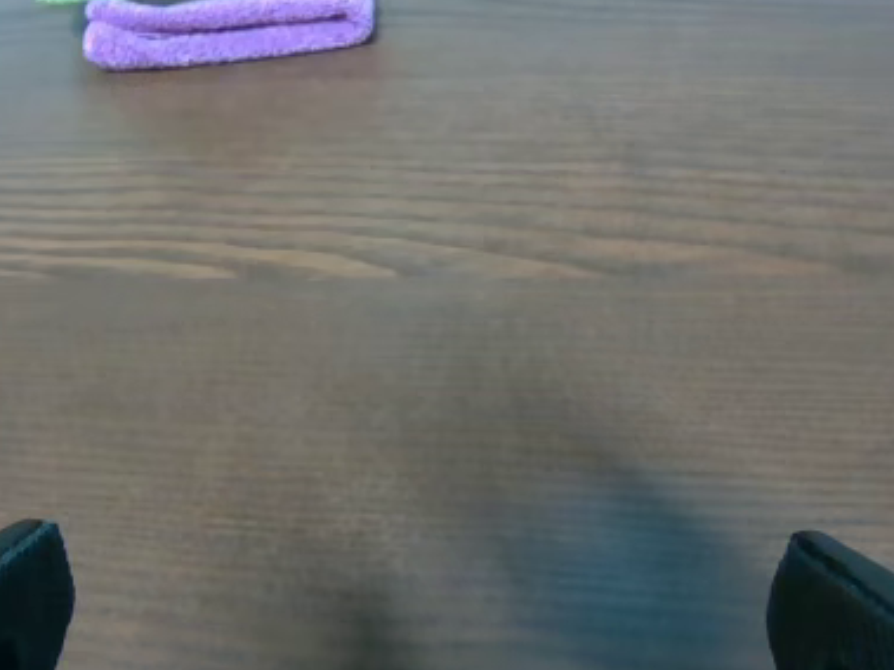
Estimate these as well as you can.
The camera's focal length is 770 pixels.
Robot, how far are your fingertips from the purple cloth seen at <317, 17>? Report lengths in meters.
about 0.362 meters
